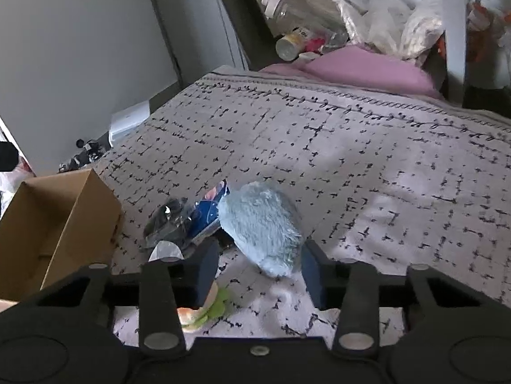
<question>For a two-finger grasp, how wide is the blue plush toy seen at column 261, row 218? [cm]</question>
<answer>Roughly 8.9 cm.</answer>
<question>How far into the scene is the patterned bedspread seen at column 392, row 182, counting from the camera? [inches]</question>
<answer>Around 14.6 in.</answer>
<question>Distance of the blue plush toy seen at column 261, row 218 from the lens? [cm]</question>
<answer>About 29.6 cm from the camera.</answer>
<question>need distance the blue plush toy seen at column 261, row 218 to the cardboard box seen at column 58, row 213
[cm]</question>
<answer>roughly 33.6 cm</answer>
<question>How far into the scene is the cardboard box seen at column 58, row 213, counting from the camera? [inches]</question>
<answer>17.1 in.</answer>
